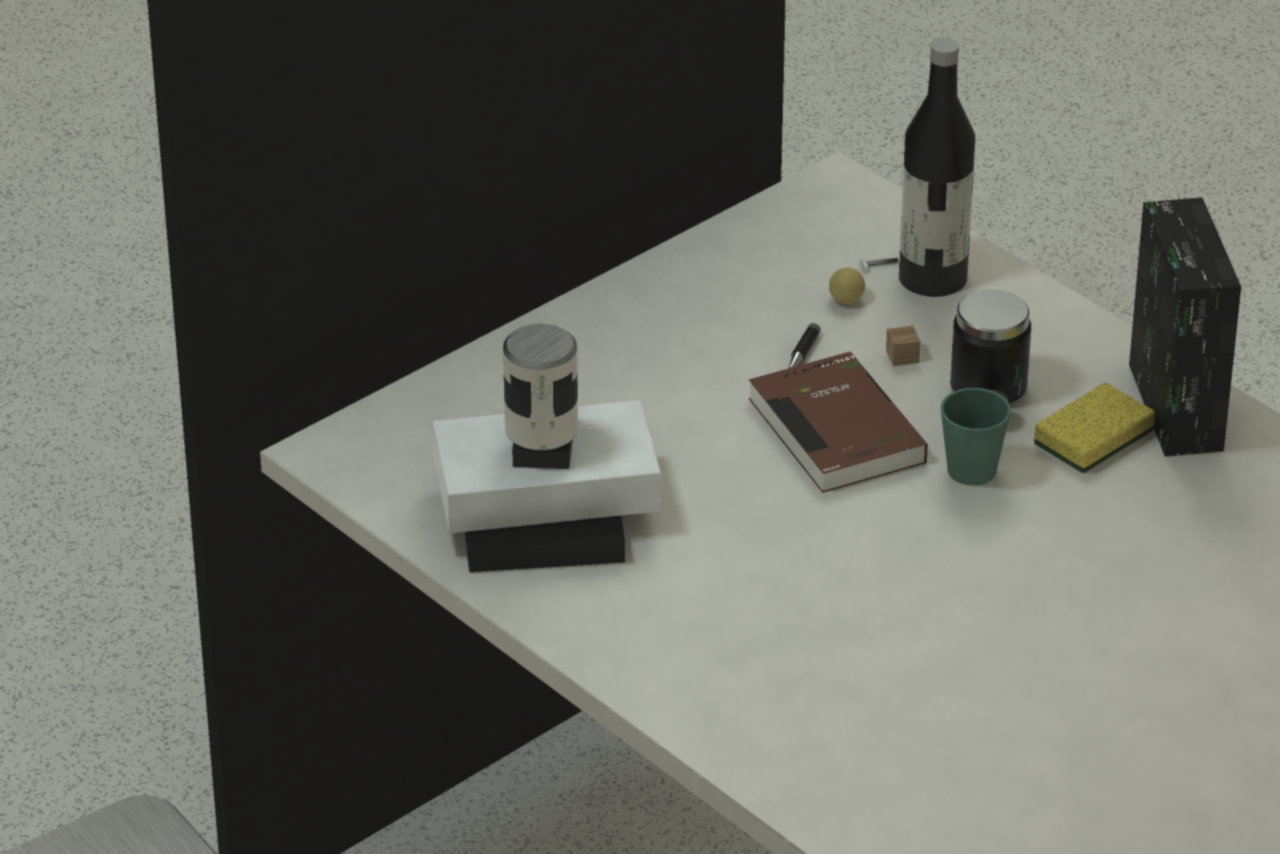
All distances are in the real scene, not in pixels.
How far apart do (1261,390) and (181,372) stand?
6.029 feet

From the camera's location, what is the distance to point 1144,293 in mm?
4416

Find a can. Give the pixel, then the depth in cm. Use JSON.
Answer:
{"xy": [540, 387], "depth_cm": 417.9}

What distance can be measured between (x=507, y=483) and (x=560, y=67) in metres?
0.590

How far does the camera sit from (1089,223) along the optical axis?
6027 mm

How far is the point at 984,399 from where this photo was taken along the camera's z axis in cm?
435.2

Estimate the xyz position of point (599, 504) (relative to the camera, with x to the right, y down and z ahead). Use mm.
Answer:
(-41, 78, 4252)

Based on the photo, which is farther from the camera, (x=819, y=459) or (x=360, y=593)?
(x=360, y=593)

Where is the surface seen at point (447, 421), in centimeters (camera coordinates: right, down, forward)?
(-19.7, -0.6, 430.8)

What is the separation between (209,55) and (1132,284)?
2.026 metres

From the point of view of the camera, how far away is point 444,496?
4254 millimetres

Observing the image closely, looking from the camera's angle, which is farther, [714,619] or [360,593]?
[360,593]

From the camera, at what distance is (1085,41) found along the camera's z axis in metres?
6.411

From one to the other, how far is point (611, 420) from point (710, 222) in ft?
1.601

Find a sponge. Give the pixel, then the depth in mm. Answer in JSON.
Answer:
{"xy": [1094, 427], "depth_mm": 4387}

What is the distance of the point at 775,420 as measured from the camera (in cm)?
441.7

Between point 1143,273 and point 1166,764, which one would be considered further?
point 1143,273

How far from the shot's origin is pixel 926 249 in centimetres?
457.9

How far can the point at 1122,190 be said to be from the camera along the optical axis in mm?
6093
